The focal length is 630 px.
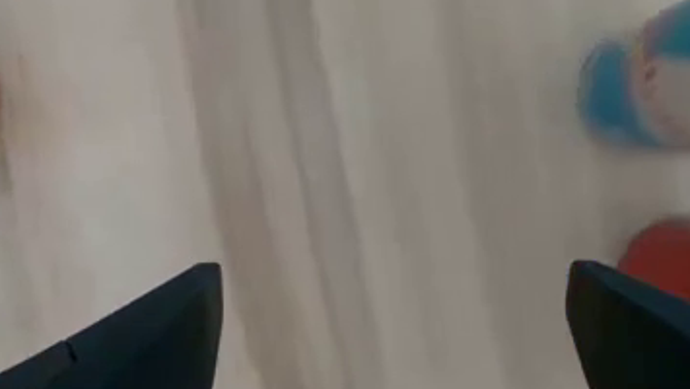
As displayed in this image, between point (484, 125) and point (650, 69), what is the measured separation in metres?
0.090

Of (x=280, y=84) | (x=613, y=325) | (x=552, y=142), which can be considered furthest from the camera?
(x=280, y=84)

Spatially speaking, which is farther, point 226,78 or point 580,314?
point 226,78

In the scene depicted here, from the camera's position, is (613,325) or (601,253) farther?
(601,253)

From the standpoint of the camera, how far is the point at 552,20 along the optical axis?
0.269 meters

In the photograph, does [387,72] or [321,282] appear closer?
[387,72]

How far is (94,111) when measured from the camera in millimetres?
336

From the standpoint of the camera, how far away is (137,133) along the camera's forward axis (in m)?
0.335

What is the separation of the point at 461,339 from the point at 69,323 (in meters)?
0.212

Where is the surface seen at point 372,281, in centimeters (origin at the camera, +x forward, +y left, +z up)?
(28.5, -1.2, -3.9)

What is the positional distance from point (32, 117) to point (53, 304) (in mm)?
102

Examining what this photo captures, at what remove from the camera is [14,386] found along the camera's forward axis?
0.064 m

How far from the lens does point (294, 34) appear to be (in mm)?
324

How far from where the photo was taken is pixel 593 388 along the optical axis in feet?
0.326

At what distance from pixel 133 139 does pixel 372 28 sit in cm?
14.5

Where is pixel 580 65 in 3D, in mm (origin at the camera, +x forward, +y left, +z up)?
(269, -101, 56)

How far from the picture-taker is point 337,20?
10.92 inches

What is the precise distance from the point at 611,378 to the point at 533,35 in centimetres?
20.5

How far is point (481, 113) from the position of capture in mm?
274

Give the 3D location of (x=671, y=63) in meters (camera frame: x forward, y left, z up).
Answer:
(0.176, -0.092, 0.037)

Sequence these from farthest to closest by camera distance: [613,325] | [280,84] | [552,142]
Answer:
1. [280,84]
2. [552,142]
3. [613,325]

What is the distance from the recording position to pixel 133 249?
1.114ft

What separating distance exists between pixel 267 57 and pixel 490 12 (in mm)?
117
